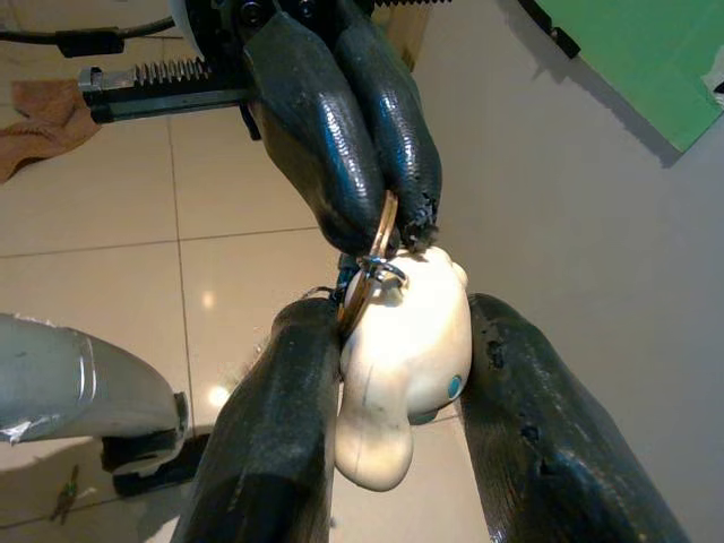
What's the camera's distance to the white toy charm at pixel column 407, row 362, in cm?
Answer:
Somewhere near 7.4 centimeters.
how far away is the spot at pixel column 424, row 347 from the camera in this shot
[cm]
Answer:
Its depth is about 7.5 centimeters.
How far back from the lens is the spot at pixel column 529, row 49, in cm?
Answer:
Its depth is about 66.6 centimeters.
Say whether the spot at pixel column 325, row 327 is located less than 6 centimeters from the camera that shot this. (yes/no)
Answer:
no
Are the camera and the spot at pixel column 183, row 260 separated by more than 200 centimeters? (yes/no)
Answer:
no
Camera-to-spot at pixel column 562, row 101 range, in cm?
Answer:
It's roughly 61.7 centimeters from the lens.
